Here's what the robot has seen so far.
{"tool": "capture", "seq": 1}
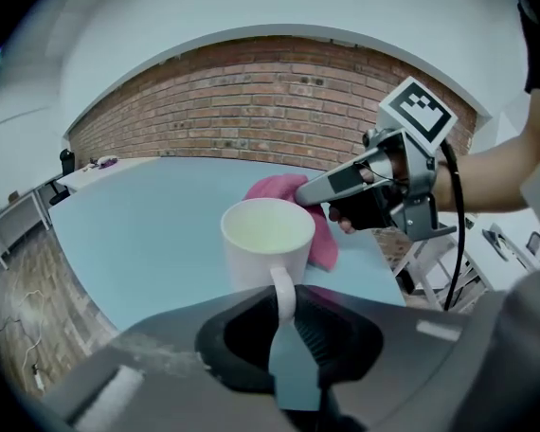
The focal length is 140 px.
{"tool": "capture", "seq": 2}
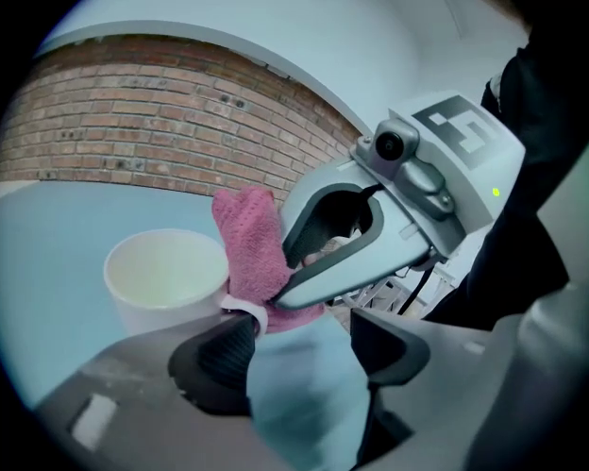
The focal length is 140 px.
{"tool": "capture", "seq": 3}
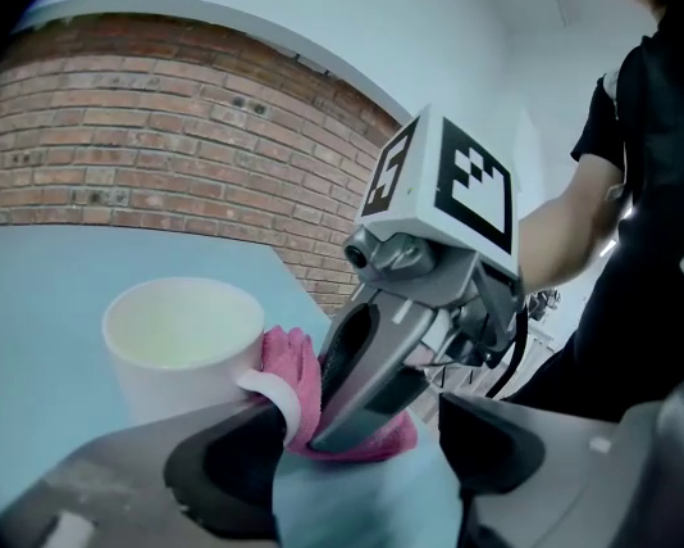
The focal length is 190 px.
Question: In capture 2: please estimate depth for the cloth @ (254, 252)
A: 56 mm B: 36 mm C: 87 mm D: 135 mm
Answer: C

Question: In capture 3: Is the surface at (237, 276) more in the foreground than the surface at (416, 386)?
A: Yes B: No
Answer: B

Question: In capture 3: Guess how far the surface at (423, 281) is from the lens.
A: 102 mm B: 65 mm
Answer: A

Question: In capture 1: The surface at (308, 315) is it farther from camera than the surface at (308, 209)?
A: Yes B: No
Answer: B

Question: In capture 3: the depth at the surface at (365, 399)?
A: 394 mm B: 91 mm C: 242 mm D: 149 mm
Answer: B

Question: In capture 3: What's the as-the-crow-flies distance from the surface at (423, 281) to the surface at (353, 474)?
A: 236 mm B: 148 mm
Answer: B

